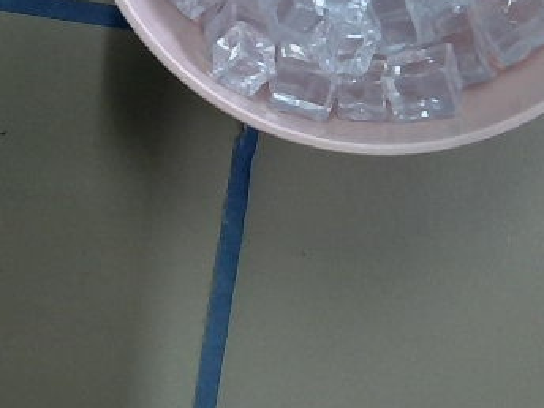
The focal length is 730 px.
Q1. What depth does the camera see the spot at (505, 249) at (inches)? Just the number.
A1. 13.7

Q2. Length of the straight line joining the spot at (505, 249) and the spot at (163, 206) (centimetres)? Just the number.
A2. 16.0

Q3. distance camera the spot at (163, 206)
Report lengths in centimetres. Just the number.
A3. 34.1

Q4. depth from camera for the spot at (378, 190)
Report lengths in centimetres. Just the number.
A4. 34.4

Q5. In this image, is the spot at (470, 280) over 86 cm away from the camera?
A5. no

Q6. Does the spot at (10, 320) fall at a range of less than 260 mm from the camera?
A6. no

